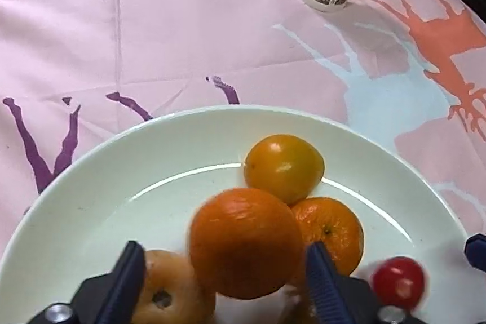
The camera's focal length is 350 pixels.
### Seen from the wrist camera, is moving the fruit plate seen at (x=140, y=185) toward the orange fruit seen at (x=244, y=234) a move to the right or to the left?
Right

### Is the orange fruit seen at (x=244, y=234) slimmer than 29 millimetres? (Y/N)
N

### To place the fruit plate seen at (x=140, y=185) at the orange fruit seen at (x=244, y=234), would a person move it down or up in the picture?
Down

